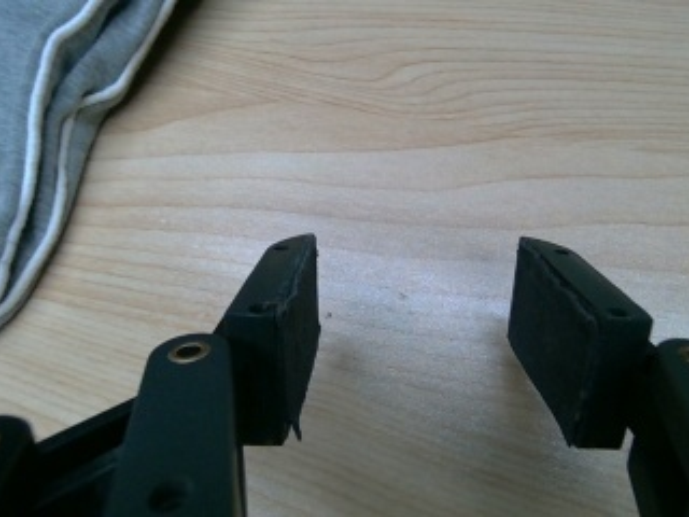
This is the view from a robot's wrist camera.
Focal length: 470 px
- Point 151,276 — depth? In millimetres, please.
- 136 mm
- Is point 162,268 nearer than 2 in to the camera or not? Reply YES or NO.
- NO
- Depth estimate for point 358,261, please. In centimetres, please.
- 12.8 cm
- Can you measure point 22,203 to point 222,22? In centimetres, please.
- 10.3 cm
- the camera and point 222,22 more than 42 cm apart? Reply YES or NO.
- NO
